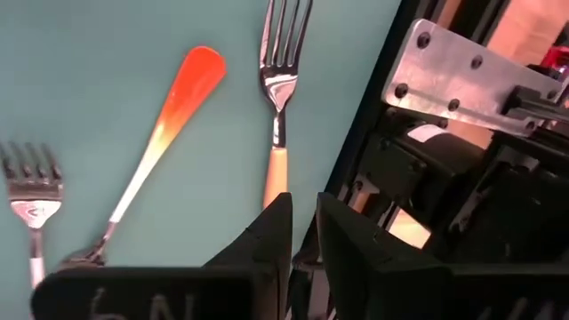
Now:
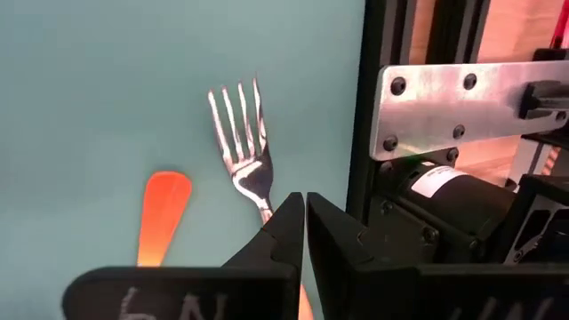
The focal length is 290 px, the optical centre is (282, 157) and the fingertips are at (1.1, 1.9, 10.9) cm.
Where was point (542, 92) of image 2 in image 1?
[525, 96]
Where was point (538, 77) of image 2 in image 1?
[525, 83]
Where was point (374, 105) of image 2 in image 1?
[400, 48]
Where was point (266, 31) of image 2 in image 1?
out of view
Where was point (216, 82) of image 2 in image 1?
out of view
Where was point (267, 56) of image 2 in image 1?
out of view
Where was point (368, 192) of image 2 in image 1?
[370, 127]
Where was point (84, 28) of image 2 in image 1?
out of view
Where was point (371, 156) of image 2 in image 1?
[381, 97]
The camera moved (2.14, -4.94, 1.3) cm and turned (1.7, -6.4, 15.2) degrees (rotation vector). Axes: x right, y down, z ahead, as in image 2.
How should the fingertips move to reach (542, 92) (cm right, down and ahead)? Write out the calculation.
Same point in image 1: (525, 96)
Lens distortion: small
Corrected for the turn = (525, 96) rotated by (-1.7, 6.4, -15.2) degrees = (556, 27)
Shift in y = 27 - 92 = -65 px
Pixels from centre = 27 - 157 = -130 px
Depth = (focal length * move down - pixels from centre * move ahead) / shift = (290 * (-4.94) - (-130) * 1.3) / (-65) = (-1432.6 - (-169)) / (-65) = -1263.6 / (-65) = 19.4 cm
Right of the camera ≈ 17.7 cm
Down from the camera ≈ -4.4 cm
From the fingertips = (right, down, depth) - fingertips = (17.7, -4.4, 19.4) - (1.1, 1.9, 10.9) = (16.6, -6.3, 8.5) cm
If I closed now, would that point be between the fingertips? no
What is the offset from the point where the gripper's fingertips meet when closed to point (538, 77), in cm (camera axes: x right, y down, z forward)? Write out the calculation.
Same point in image 1: (525, 83)
Lens distortion: small
Corrected for the turn = (525, 83) rotated by (-1.7, 6.4, -15.2) degrees = (552, 14)
Shift in y = 14 - 77 = -63 px
Pixels from centre = 14 - 157 = -143 px
Depth = (focal length * move down - pixels from centre * move ahead) / shift = (290 * (-4.94) - (-143) * 1.3) / (-63) = (-1432.6 - (-185.9)) / (-63) = -1246.7 / (-63) = 19.8 cm
Right of the camera ≈ 17.7 cm
Down from the camera ≈ -5.5 cm
From the fingertips = (right, down, depth) - fingertips = (17.7, -5.5, 19.8) - (1.1, 1.9, 10.9) = (16.6, -7.4, 8.9) cm
If I closed now, would that point be between the fingertips? no
